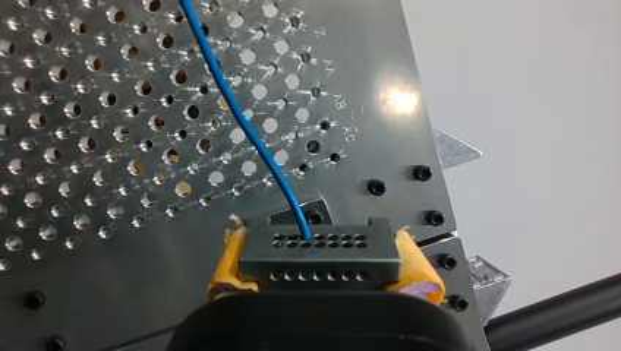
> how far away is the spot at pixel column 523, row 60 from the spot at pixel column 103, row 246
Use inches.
11.3 inches.
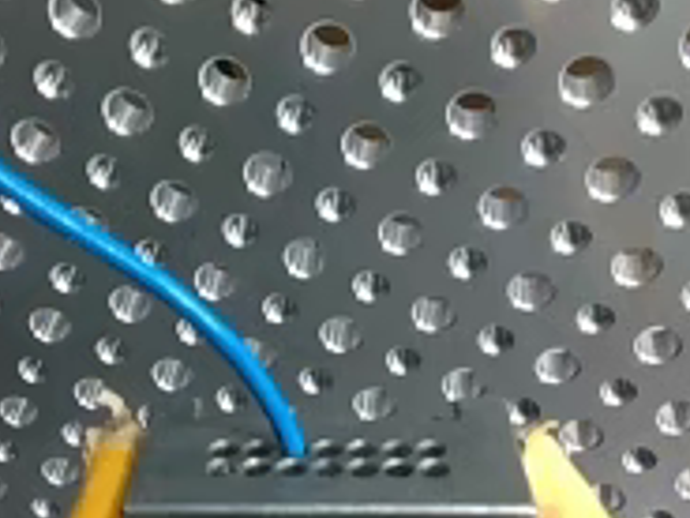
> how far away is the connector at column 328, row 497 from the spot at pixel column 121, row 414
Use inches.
5.9 inches.
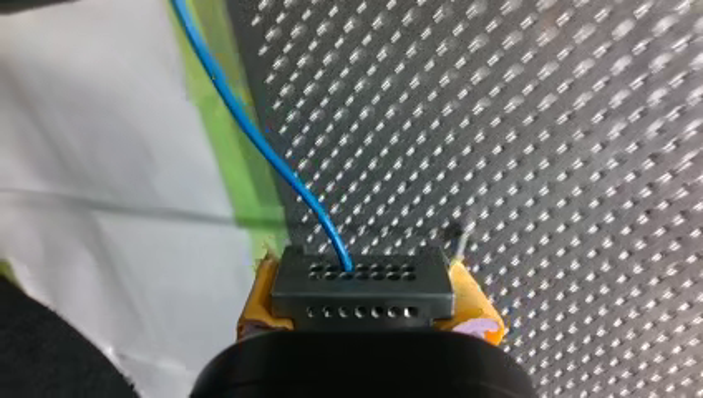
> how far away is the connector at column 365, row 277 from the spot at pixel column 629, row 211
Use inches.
10.8 inches.
